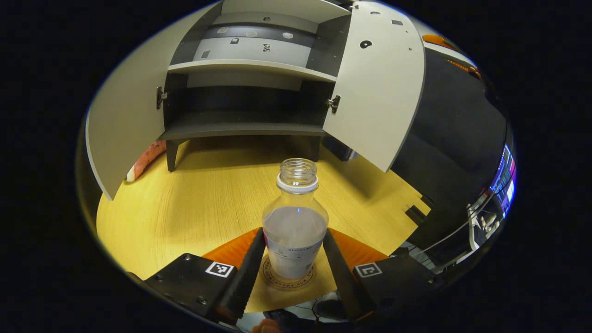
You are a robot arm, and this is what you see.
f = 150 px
Out of the cabinet at (x=250, y=74) and the bottle at (x=295, y=231), which is closer in?

The bottle.

please estimate depth for the yellow worktop at (x=194, y=203)
In cm, please.

23.6 cm.

How distant is the bottle at (x=295, y=231) from the cabinet at (x=250, y=74) (cm)?

56.2 cm.

Which of these two is further from the camera: the surface at (x=311, y=87), the surface at (x=297, y=229)?

The surface at (x=311, y=87).

Can you tell how far the surface at (x=344, y=275) is from the camera (cm)?

6.7 cm.

The surface at (x=229, y=227) and the surface at (x=253, y=122): which one is nearer to the camera?

The surface at (x=229, y=227).

Depth estimate for the surface at (x=204, y=105), please. In cm, please.

41.9 cm.

Need depth of the surface at (x=305, y=98) from the camera. In cm, please.

48.3 cm.

